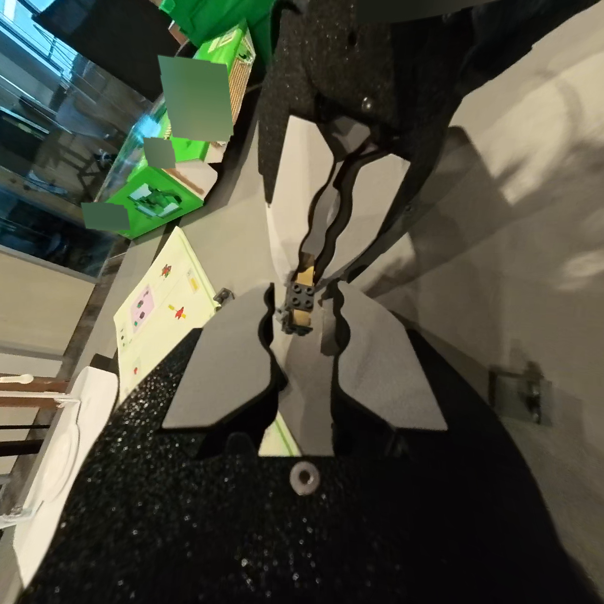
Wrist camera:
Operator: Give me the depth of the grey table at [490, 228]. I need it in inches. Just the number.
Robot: 5.1
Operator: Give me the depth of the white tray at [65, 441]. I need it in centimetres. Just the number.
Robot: 32.7
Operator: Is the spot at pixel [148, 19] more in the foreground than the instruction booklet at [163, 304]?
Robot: no
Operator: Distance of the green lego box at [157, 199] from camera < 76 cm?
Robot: yes
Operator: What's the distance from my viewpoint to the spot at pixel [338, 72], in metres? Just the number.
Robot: 0.108
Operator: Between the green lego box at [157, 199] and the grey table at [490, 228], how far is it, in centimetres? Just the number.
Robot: 38.4
